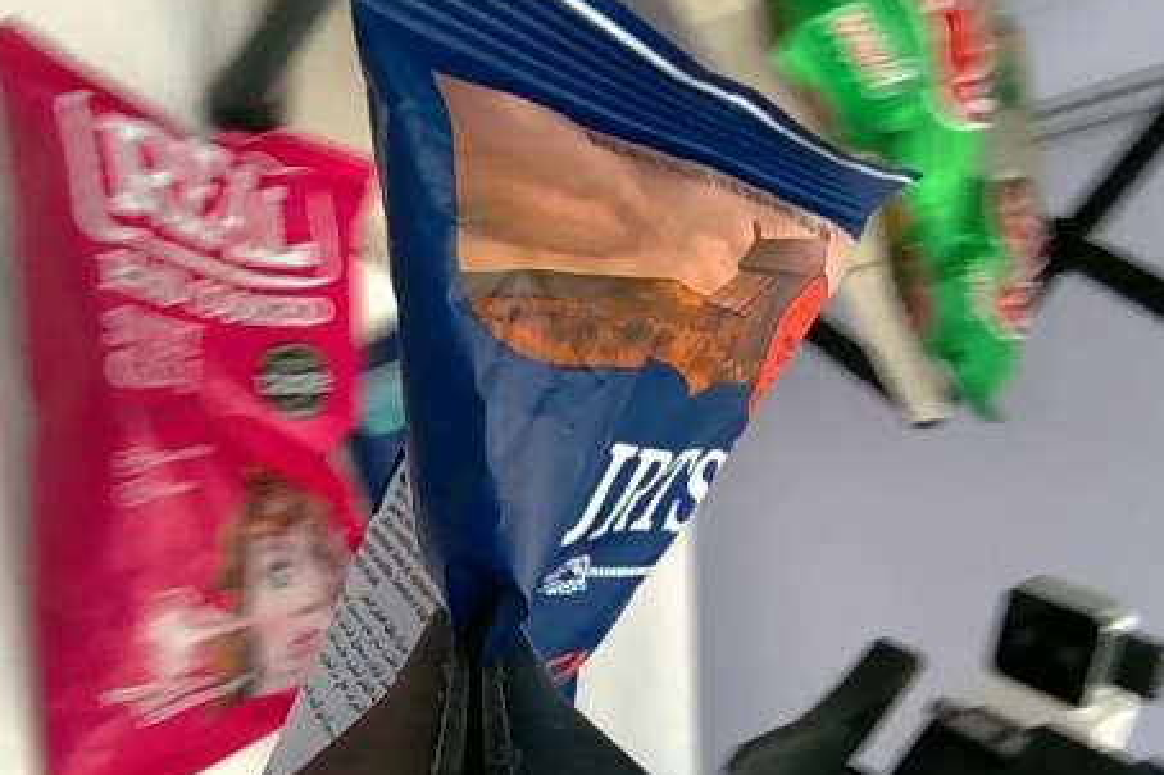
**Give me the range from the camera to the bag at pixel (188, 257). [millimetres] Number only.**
357

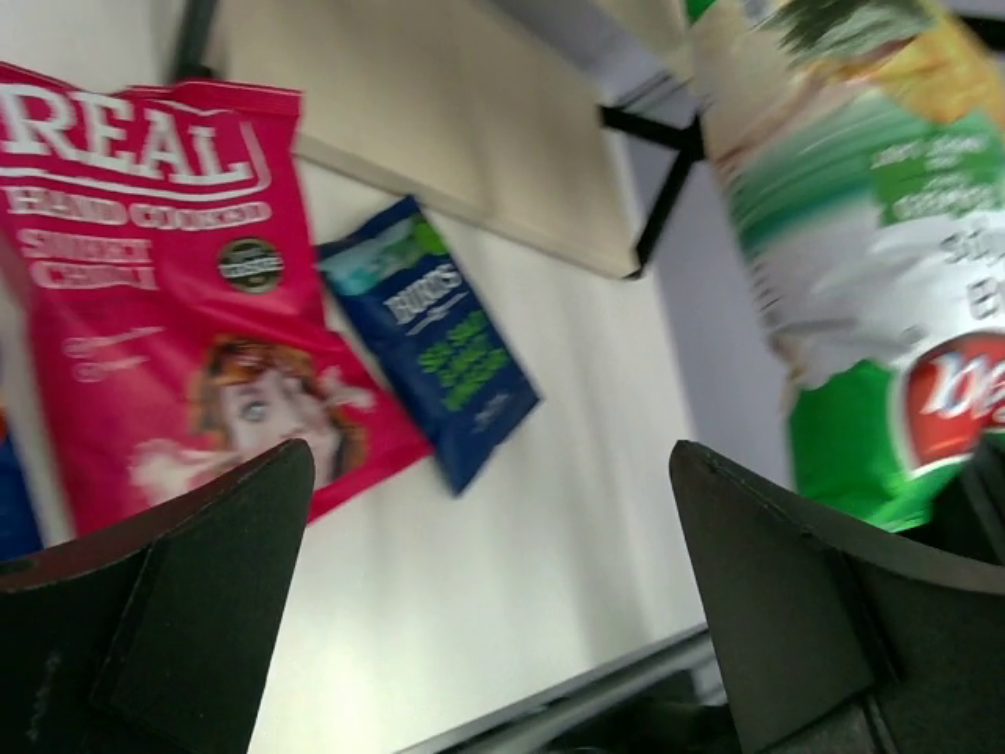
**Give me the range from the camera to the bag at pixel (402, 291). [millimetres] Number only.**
417

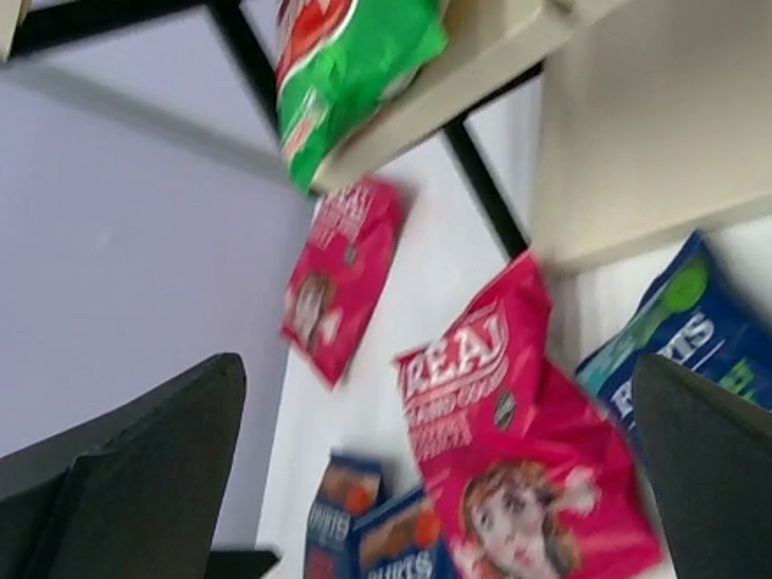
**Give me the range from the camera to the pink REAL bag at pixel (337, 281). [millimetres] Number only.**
867

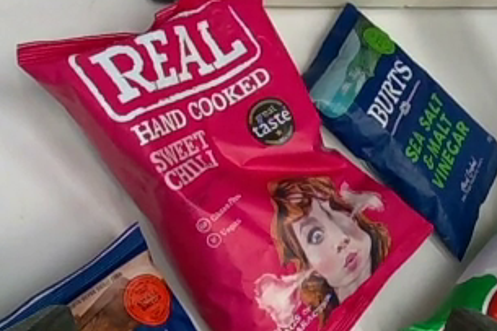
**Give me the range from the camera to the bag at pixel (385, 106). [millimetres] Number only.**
495

